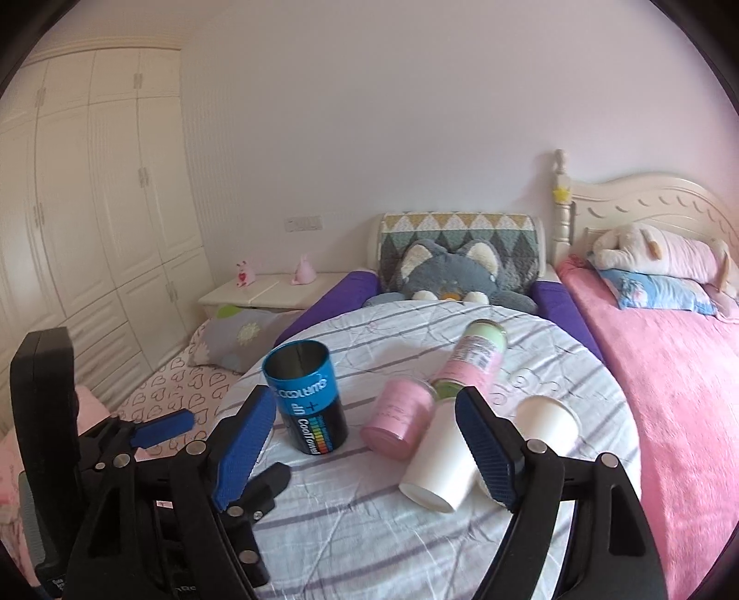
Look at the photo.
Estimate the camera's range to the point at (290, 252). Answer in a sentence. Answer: Relative to the camera, the point at (290, 252) sits at a depth of 5.3 feet.
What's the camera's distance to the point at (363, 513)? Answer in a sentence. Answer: From where the picture was taken, the point at (363, 513) is about 0.7 feet away.
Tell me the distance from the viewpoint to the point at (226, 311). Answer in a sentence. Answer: By my estimate, the point at (226, 311) is 4.5 feet from the camera.
